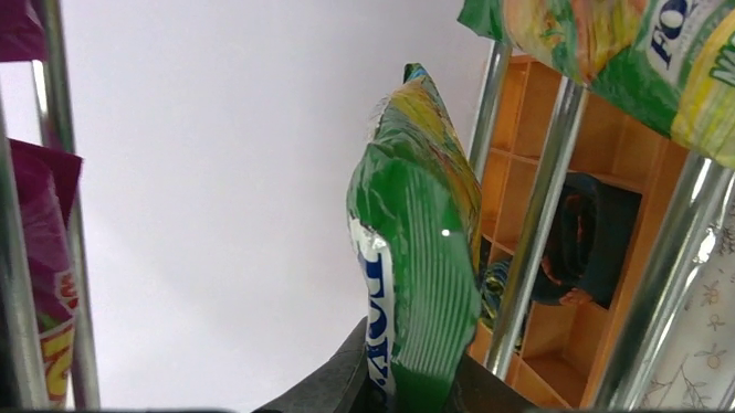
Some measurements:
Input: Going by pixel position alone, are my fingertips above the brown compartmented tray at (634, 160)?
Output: No
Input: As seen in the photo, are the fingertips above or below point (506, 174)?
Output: Below
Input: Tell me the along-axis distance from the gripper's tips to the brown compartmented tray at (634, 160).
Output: 20 cm
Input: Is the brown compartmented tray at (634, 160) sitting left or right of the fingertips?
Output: Right
